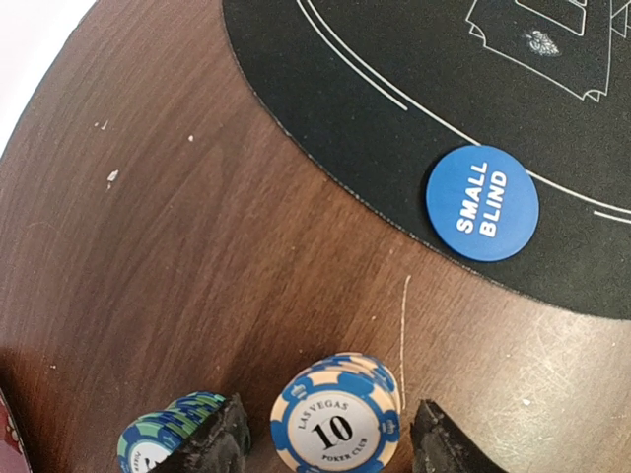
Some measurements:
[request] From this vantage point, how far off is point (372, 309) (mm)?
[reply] 129 mm.
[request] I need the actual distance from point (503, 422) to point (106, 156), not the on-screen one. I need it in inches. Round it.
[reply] 10 in.
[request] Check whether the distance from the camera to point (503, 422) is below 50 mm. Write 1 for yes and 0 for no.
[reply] 0
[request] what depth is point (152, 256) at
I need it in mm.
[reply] 149 mm.
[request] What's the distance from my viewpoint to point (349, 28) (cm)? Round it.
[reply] 15 cm.
